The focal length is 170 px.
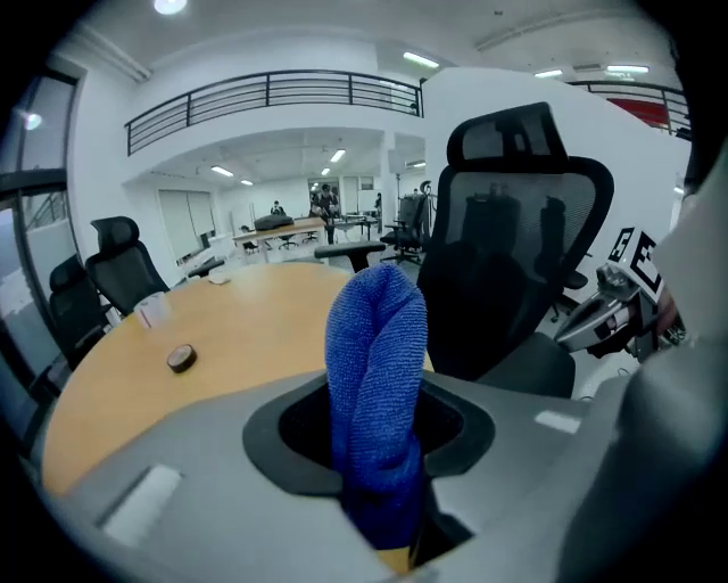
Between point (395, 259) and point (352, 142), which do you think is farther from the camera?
point (352, 142)

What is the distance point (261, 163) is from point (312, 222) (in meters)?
4.044

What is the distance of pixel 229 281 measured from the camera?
0.528 metres

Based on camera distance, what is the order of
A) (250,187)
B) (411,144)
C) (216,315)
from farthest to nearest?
(250,187)
(411,144)
(216,315)

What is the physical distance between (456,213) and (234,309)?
694 millimetres

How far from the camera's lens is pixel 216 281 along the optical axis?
519mm

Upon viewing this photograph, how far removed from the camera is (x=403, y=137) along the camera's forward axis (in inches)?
114.53

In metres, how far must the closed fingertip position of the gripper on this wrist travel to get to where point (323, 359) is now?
0.165

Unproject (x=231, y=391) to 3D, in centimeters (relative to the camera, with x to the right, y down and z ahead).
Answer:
(-19.0, 14.6, 18.3)

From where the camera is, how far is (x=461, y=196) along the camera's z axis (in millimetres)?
465

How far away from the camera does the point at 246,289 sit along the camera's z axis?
18.41 inches

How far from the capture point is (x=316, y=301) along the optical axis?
0.399m

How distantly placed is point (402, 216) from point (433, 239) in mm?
2716

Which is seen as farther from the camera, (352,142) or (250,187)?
(250,187)

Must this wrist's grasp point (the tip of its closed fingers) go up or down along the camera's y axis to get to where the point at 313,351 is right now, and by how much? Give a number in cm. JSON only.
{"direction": "down", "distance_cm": 5.0}

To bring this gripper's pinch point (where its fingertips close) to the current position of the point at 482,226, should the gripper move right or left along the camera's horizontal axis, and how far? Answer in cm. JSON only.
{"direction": "right", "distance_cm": 32.0}

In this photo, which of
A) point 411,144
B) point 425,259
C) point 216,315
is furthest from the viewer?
point 411,144

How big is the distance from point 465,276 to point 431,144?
12.566 ft

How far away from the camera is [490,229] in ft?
1.310

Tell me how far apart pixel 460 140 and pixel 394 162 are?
2.595 m

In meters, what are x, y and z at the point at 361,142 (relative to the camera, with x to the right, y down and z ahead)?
(-0.136, -3.394, 3.334)

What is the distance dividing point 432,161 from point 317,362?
13.278 ft

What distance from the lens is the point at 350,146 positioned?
3.562 metres

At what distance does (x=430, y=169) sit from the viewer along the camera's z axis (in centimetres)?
305.6

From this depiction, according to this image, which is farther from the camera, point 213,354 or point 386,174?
point 386,174

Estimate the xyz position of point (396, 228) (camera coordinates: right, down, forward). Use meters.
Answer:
(0.374, -0.751, 2.101)

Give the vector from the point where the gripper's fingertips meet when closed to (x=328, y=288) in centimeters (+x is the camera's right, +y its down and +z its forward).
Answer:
(-11.2, -5.0, 34.5)
